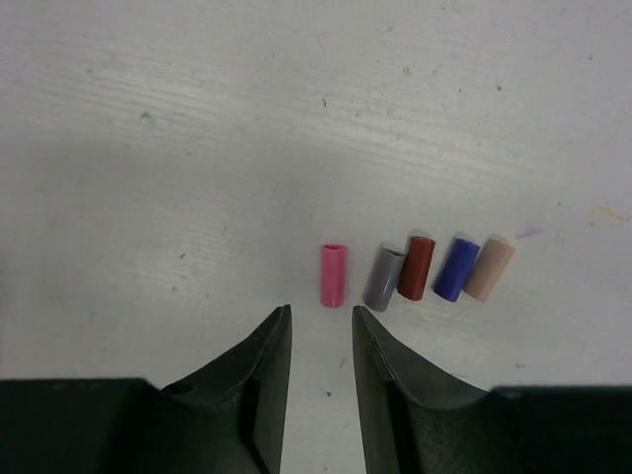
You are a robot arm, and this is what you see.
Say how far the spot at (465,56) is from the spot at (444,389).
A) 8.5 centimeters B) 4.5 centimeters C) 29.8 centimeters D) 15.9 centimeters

D

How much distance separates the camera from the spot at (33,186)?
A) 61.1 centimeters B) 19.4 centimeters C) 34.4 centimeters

B

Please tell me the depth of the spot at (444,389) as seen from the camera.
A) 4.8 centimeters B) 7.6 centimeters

B

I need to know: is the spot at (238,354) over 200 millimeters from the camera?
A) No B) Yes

A

